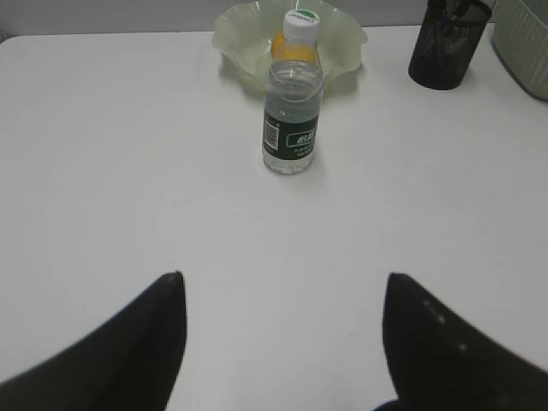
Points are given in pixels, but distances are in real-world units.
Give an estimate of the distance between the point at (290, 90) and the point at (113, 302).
Around 24.7 centimetres.
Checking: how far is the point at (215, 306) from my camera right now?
Around 36.7 centimetres.
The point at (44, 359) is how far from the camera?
The camera is 33.2 centimetres from the point at (44, 359).
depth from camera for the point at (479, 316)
The point at (479, 316) sits about 37.3 centimetres away.
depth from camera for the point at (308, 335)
Roughly 35.4 centimetres.
